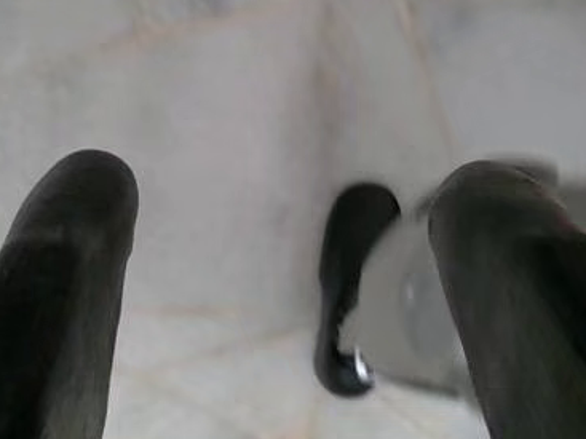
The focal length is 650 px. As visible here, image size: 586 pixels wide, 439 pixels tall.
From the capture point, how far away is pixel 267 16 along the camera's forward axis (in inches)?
24.06

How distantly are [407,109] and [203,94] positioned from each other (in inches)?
7.69

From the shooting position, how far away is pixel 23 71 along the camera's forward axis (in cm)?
60.2

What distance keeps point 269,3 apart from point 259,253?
0.783 feet

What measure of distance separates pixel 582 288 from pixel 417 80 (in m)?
0.576

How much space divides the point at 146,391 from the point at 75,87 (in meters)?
0.300

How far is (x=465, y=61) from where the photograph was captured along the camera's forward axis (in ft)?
2.050

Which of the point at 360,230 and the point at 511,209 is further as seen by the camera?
the point at 360,230

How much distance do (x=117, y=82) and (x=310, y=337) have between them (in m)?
0.306

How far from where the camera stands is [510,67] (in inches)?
24.71

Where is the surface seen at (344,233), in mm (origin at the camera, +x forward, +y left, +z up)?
(607, -46, -13)

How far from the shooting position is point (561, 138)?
24.99 inches

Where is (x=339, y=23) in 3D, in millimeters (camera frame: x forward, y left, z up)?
(616, -44, 188)

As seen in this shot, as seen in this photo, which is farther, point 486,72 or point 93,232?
point 486,72

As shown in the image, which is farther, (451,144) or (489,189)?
(451,144)

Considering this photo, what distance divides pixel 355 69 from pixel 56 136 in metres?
0.294

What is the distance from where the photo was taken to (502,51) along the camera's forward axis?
2.055ft

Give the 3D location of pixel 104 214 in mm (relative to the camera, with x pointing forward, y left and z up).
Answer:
(86, 25, 1)

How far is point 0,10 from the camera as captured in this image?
59.7 centimetres

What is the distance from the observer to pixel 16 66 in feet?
1.971

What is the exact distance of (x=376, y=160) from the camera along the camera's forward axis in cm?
62.5
